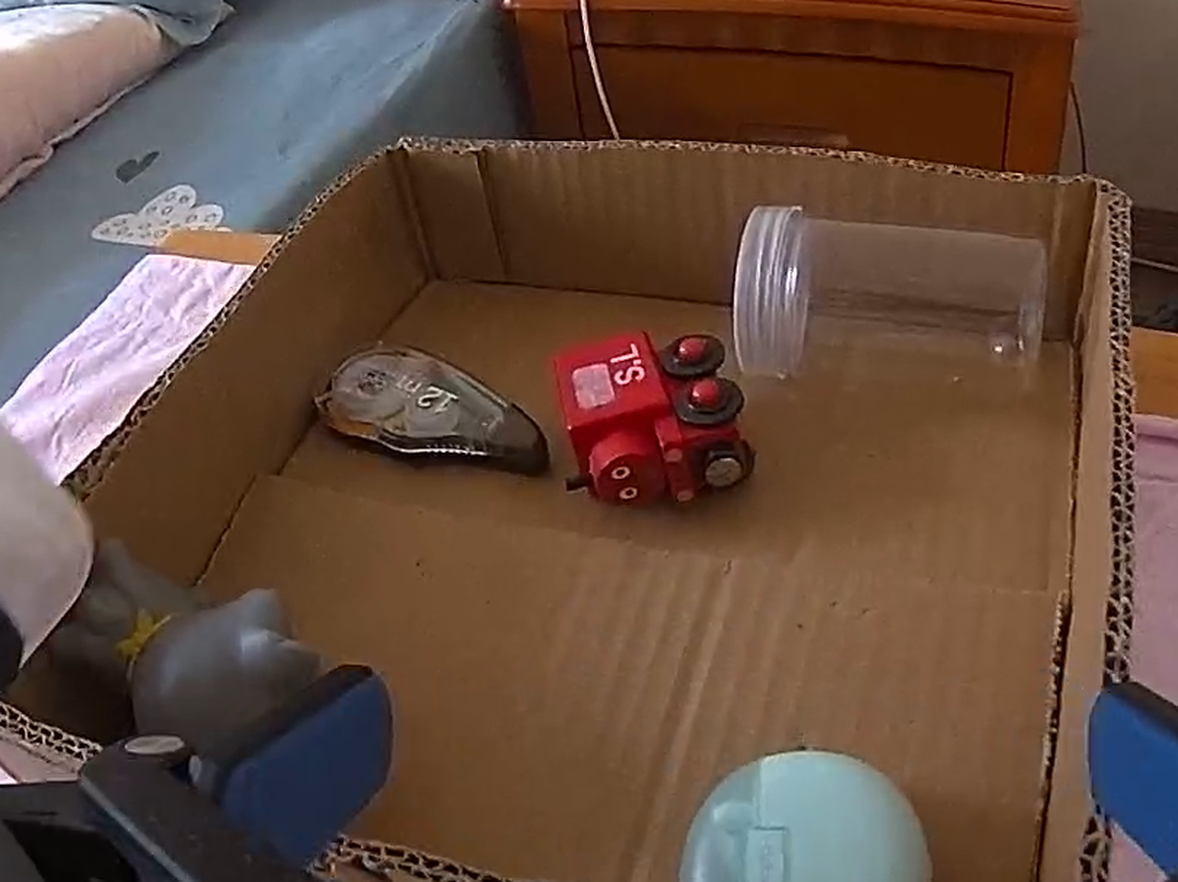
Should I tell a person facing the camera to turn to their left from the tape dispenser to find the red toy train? yes
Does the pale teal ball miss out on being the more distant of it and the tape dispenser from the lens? yes
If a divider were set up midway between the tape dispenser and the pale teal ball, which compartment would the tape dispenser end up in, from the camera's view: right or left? left
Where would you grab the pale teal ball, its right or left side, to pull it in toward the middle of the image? left
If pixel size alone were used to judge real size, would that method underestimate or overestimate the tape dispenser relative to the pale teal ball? underestimate
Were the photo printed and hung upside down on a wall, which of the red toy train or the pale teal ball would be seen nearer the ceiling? the pale teal ball
